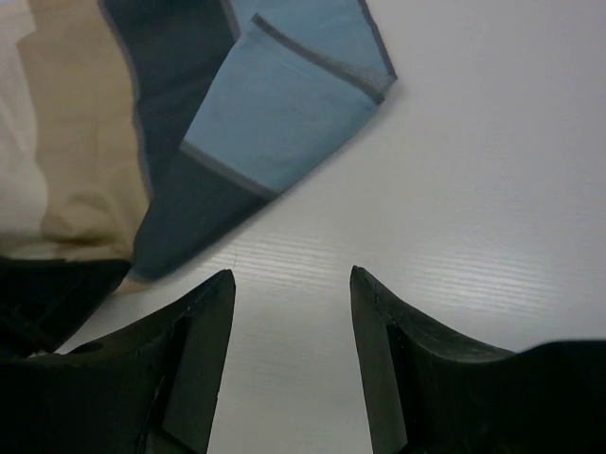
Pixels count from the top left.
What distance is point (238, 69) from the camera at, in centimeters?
Around 31.9 centimeters.
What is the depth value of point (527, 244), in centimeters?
Around 26.5 centimeters.
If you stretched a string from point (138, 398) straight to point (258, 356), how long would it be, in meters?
Around 0.233 meters.
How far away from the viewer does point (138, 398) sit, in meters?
Around 0.067 meters.
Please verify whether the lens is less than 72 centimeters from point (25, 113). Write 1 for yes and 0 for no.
1
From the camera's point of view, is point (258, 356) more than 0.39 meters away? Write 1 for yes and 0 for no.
0
